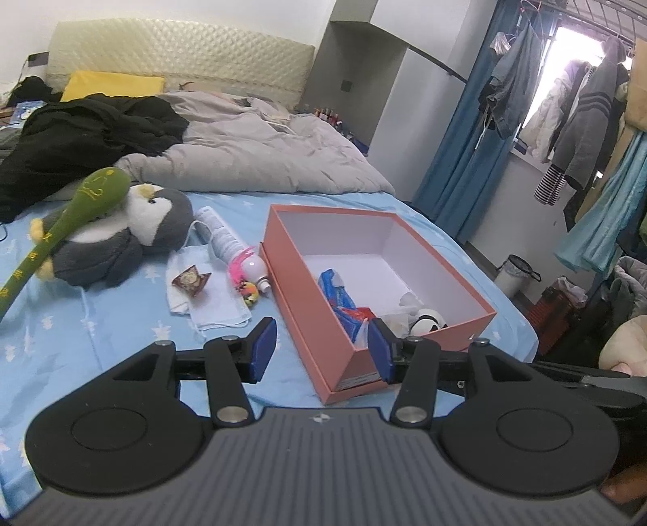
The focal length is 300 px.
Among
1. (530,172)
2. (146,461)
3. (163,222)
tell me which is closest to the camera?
(146,461)

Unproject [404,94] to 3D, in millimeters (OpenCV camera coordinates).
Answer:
(565, -1108, 1854)

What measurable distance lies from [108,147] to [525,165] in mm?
2473

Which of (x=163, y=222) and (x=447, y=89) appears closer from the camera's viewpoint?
(x=163, y=222)

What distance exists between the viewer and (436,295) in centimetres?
57.6

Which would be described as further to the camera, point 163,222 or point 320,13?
point 320,13

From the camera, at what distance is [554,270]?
1739mm

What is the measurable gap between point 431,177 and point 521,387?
104.09 inches

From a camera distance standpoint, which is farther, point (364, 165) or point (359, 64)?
point (359, 64)

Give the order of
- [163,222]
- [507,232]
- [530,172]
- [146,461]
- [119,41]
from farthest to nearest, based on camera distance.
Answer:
[507,232] → [530,172] → [119,41] → [163,222] → [146,461]

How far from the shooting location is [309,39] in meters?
1.772

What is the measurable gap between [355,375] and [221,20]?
2082mm

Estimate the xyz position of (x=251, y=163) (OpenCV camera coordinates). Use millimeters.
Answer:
(-188, -239, 761)

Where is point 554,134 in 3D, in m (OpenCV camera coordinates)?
(1.225, -0.636, 1.163)

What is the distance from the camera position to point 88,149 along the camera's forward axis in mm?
490

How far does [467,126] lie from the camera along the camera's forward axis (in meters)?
2.107

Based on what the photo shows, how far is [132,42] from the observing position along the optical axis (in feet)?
3.959

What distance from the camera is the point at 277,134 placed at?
3.461ft

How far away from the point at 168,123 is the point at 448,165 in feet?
7.224

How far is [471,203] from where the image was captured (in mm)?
2194

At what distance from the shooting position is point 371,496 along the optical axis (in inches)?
1.50

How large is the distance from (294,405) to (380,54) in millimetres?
2231

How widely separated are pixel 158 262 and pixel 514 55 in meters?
1.686
